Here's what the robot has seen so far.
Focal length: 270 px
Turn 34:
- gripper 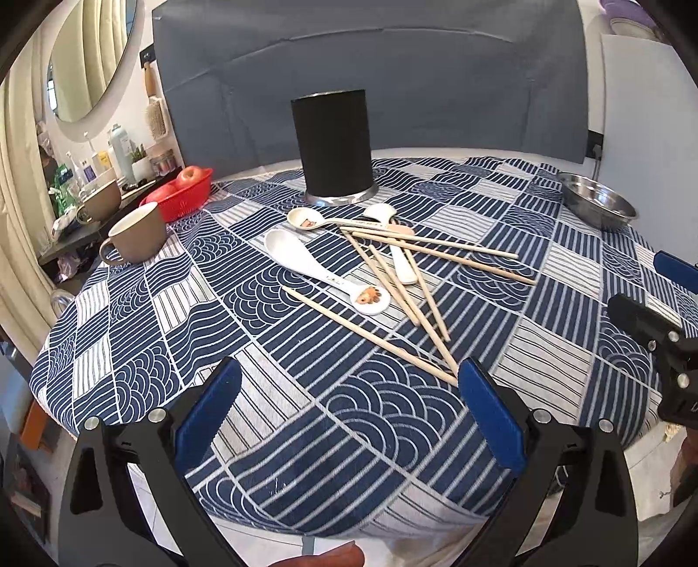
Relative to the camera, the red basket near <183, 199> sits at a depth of 42.0 cm.
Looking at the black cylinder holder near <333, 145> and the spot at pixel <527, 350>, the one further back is the black cylinder holder near <333, 145>.
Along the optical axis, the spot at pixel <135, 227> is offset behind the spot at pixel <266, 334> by 9.0 cm.
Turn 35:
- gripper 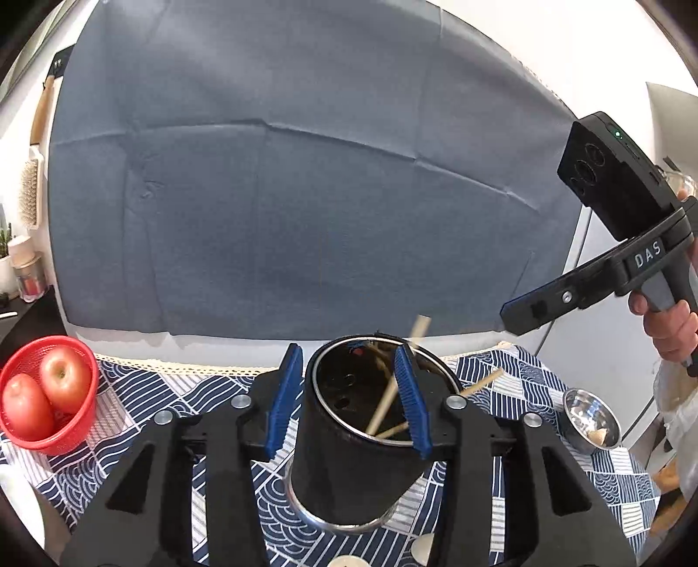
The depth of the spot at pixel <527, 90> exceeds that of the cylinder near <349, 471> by 20.9 cm.
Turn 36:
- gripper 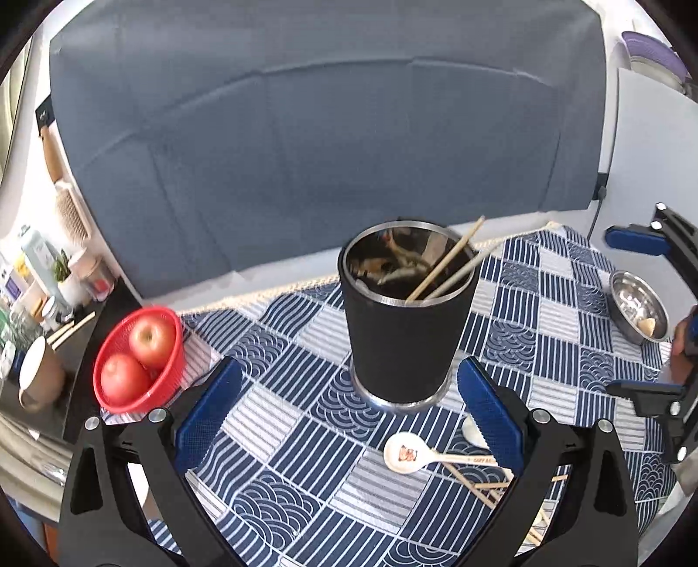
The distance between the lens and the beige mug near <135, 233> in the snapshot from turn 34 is 29.5 cm.
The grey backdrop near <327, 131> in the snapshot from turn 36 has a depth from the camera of 33.4 cm.
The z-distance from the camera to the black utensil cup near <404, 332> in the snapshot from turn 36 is 17.3 cm.
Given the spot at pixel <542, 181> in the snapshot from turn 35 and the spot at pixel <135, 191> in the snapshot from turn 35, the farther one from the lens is the spot at pixel <542, 181> in the snapshot from turn 35.
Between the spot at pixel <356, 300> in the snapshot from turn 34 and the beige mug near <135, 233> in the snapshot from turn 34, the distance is 33.8 cm.
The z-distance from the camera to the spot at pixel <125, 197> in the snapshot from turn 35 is 25.2 cm.
